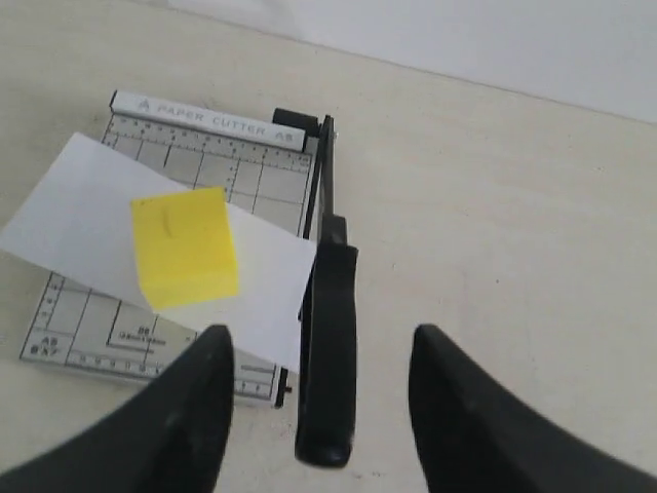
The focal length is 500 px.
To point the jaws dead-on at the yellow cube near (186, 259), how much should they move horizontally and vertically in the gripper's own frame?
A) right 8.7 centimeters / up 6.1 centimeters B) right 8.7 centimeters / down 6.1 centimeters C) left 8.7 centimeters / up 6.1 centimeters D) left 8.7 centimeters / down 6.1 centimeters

D)

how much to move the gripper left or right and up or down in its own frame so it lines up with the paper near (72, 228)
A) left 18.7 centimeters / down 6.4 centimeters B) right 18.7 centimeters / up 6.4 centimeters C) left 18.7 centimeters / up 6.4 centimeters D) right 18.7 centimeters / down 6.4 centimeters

A)

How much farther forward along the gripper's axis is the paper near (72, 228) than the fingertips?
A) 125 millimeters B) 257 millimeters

B)

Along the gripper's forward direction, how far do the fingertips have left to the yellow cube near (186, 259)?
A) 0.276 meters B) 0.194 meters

B)

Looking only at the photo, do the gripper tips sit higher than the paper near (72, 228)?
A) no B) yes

A)

